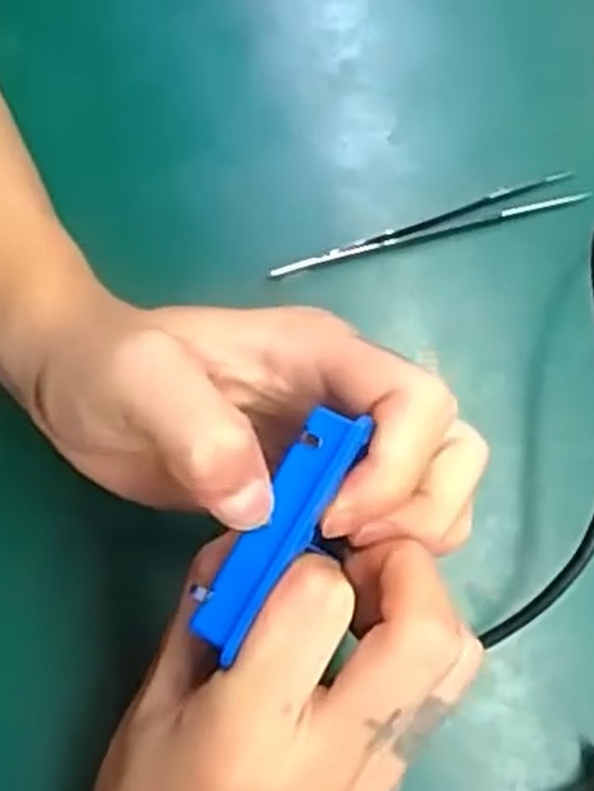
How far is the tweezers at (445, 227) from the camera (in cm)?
37.6
